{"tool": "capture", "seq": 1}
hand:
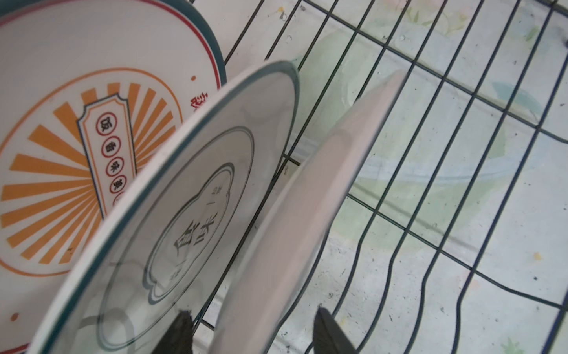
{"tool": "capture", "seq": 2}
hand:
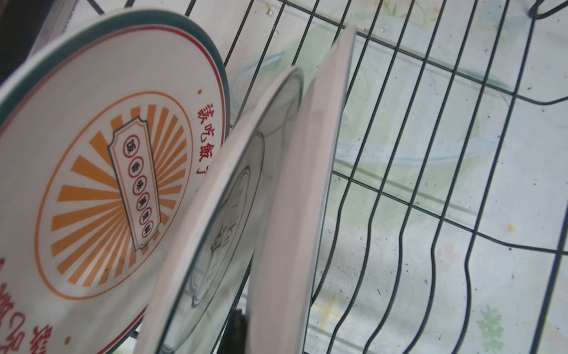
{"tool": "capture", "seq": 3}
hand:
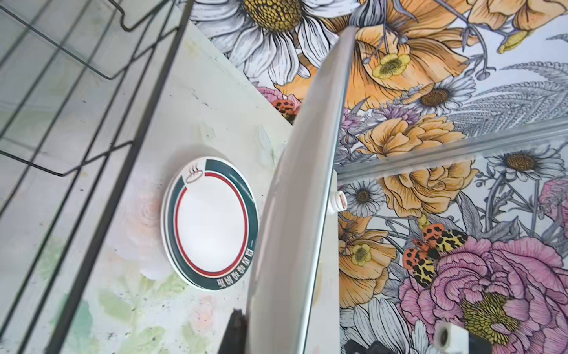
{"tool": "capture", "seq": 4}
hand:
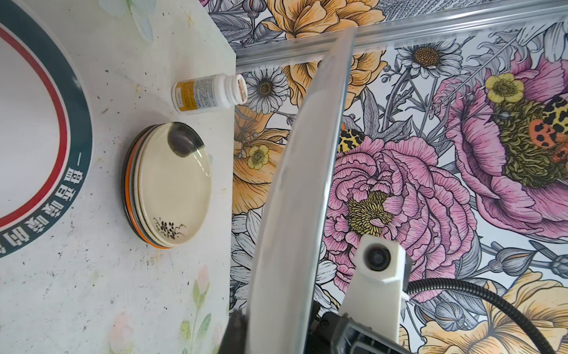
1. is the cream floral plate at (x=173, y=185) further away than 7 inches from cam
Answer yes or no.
yes
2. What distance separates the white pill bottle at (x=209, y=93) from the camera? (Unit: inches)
15 inches
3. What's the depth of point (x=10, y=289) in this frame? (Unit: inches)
7 inches
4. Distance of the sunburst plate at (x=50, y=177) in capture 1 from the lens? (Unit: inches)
4 inches
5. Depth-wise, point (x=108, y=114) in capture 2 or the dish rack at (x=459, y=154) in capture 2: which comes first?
point (x=108, y=114) in capture 2
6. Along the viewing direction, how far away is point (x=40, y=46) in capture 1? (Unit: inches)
3 inches
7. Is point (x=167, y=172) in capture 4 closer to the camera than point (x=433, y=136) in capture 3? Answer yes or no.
yes
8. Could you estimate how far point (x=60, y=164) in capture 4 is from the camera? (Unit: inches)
8 inches
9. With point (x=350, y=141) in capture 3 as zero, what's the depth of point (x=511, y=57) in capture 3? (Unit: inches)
-9 inches
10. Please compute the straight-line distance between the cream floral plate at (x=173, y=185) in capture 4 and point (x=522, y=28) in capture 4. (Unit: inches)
28 inches
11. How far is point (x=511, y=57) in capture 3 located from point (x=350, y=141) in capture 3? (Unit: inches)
14 inches
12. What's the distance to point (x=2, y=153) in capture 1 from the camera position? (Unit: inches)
3 inches
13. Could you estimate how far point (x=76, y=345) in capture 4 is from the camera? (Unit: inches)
9 inches
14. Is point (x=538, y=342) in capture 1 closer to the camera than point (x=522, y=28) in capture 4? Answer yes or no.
yes
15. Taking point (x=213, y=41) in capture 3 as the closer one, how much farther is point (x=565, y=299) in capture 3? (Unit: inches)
3 inches
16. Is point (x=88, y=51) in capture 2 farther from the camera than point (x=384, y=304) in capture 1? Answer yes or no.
no
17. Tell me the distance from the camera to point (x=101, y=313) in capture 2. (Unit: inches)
5 inches
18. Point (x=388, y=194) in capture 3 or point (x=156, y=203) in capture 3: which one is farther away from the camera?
point (x=388, y=194) in capture 3
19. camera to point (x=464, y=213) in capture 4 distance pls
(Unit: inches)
22 inches
